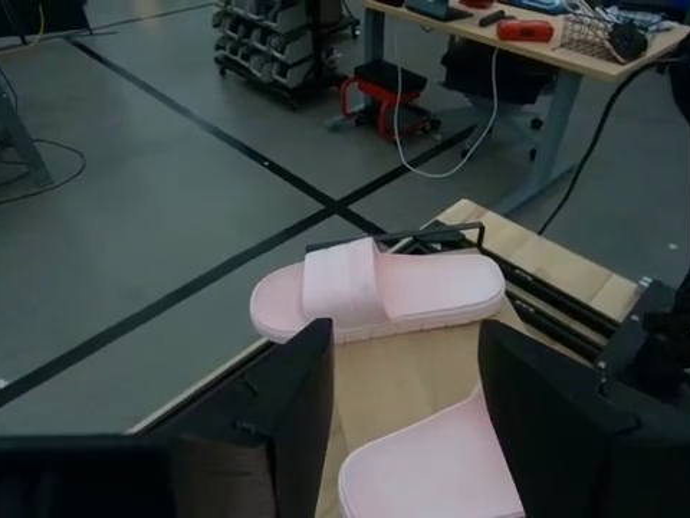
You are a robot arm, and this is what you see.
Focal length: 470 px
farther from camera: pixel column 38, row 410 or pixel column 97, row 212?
Pixel column 97, row 212
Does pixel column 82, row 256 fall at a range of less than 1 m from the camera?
No
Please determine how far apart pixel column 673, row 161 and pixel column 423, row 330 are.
Approx. 2.78 m
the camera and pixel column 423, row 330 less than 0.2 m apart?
No
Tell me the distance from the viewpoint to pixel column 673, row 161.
Approx. 2.50 m
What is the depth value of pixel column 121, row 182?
Approx. 2.46 m
